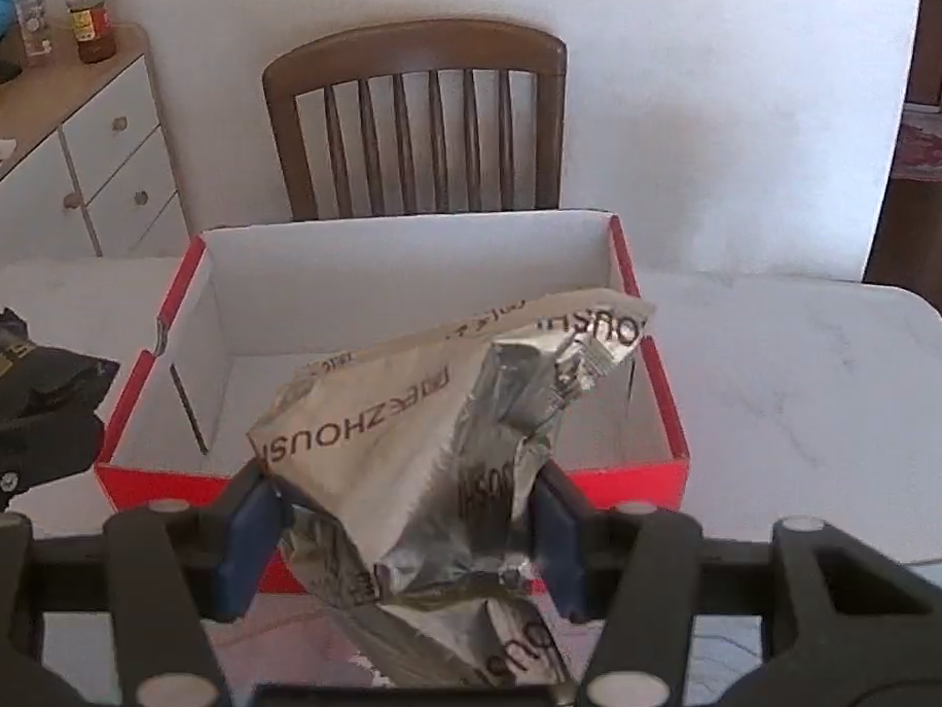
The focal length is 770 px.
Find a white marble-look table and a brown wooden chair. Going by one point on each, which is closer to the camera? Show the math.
White marble-look table: at (784, 333), depth ≈ 51.9 cm
Brown wooden chair: at (419, 117), depth ≈ 117.0 cm
Depths: 51.9 < 117.0
Answer: white marble-look table
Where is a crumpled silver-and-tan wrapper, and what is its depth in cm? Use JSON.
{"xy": [455, 447], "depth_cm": 11.9}
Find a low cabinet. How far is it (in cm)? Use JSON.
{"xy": [95, 148], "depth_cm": 104.5}
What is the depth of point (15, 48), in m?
1.161
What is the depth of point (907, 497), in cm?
38.8
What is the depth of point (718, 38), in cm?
106.0
